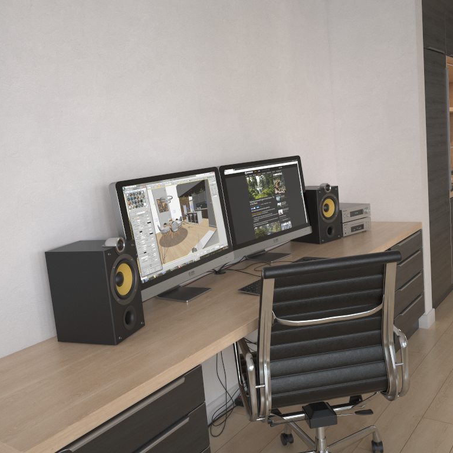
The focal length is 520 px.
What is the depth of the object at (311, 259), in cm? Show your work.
Edge pixels: (292, 262), (326, 258)
Physical size ≈ 17.6 cm
Apparent size = √((326 − 292)² + (262 − 258)²) = 34 px
Distance from the camera = focal length × physical size ÷ apparent size = 520 × 17.6 ÷ 34 = 269.2 cm
